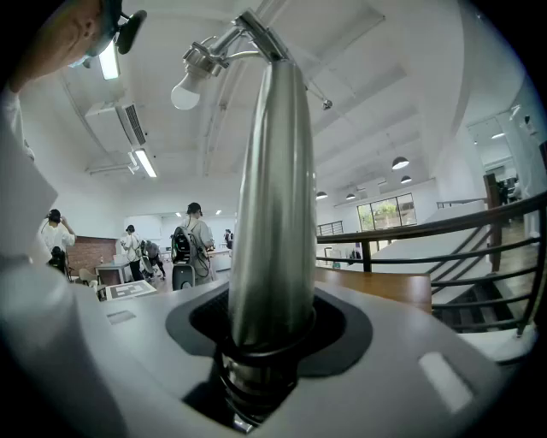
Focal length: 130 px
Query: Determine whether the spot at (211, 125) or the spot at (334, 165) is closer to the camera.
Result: the spot at (211, 125)
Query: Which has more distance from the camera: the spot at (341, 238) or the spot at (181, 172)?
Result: the spot at (181, 172)
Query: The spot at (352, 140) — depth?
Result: 3.38 metres
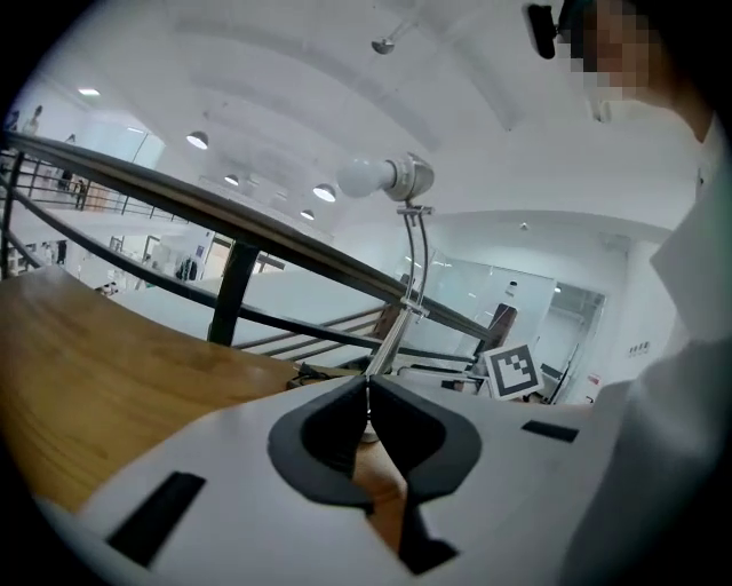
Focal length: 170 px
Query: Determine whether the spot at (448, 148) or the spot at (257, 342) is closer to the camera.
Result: the spot at (257, 342)
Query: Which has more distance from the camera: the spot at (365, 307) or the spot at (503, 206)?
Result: the spot at (365, 307)
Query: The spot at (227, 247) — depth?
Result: 5.75 metres
